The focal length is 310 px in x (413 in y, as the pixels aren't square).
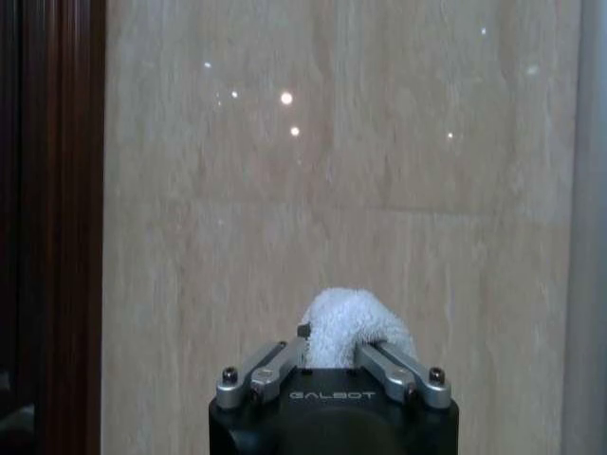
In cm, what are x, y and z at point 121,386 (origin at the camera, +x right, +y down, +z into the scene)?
(-22.0, 13.7, 36.6)

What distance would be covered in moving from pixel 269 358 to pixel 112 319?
0.30 metres

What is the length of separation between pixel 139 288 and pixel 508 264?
0.43 m

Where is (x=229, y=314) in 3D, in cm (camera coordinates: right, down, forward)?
(-8.9, 7.1, 36.0)

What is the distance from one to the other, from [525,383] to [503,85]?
0.26 m

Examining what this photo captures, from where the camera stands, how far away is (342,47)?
35.3cm

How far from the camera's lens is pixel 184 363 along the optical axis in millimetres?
362

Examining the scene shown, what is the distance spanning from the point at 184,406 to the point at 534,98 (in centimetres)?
48.7

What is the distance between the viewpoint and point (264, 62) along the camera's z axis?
0.35 metres

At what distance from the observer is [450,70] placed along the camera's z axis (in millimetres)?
352

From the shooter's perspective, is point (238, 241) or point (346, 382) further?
point (238, 241)

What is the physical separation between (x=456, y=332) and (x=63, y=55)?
0.51m

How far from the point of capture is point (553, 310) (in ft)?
1.17

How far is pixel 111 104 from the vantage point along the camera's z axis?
36.2 cm

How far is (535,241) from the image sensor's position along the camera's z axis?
0.35 metres

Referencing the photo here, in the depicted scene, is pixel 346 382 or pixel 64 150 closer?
pixel 346 382

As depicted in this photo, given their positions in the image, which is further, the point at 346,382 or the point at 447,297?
the point at 447,297

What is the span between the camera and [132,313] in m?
0.36

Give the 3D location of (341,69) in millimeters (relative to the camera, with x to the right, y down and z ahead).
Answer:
(41, -140, 353)

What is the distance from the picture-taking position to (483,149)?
1.158ft

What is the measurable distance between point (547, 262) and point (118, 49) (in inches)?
21.05
